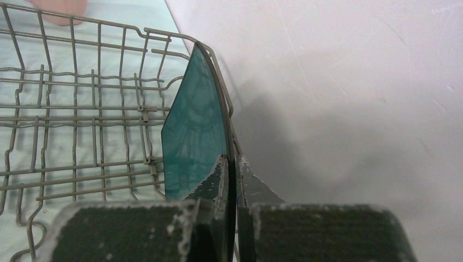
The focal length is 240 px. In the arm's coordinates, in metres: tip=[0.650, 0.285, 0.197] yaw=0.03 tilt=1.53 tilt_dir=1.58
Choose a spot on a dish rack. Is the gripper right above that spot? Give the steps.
Dish rack: pixel (92, 73)
Where the gripper would land: (168, 227)
Offset right in the picture ≈ -0.145 m
Offset up in the picture ≈ 0.196 m
Picture right, in the arm's axes = (cos(yaw), sin(yaw)) = (cos(0.03), sin(0.03)) = (1.000, 0.030)
Picture up, in the arm's axes = (-sin(yaw), cos(yaw)) = (-0.030, 1.000)
Move = offset right × picture right + offset up × picture up = -0.145 × (1.000, 0.030) + 0.196 × (-0.030, 1.000) = (-0.151, 0.192) m
Target = tip + move = (0.650, 0.285) + (-0.151, 0.192) = (0.499, 0.477) m
Length of the move = √((-0.151)² + 0.192²) = 0.244 m
Lined up (within 0.02 m)? 0.244 ≥ 0.02, so no
